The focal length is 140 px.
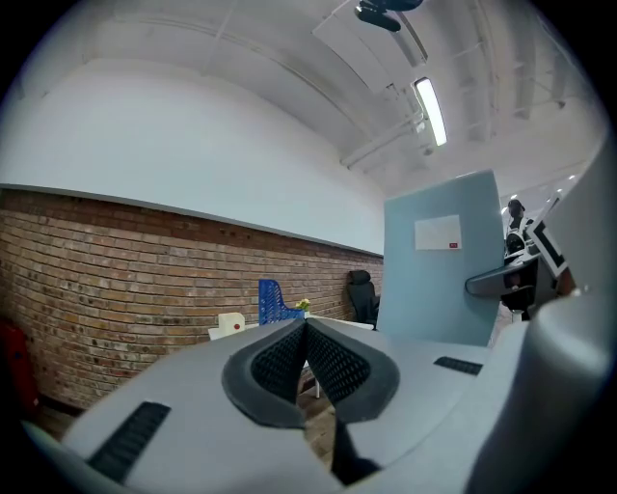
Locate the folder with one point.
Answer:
[442,256]

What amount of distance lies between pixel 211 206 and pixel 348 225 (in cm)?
145.1

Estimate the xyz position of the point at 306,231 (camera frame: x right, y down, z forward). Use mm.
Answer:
(-11, -142, 1236)

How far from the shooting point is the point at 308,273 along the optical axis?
1.359 metres

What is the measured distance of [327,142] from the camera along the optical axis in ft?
6.180

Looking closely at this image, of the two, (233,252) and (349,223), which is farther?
(349,223)

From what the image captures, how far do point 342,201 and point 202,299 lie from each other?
1.733 metres

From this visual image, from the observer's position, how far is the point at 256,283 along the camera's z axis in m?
1.009

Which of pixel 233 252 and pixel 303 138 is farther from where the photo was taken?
pixel 303 138

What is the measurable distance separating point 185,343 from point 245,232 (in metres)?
0.841

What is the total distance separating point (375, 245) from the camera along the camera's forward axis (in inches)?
86.27

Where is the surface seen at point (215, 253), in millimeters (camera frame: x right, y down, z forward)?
(-601, 37, 860)

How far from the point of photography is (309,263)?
139.4cm

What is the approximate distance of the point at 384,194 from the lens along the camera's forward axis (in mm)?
3218

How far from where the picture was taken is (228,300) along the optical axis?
85.1 centimetres

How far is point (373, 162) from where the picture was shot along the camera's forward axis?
242.6cm

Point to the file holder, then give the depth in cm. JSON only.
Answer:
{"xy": [275, 302], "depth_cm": 78.2}

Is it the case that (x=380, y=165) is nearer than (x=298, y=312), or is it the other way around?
(x=298, y=312)

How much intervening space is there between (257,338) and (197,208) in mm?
915
